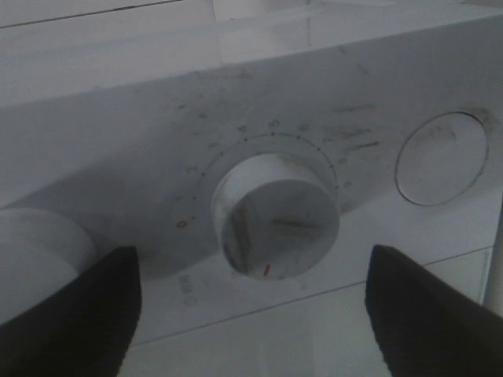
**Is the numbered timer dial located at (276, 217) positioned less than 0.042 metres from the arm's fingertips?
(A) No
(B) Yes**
B

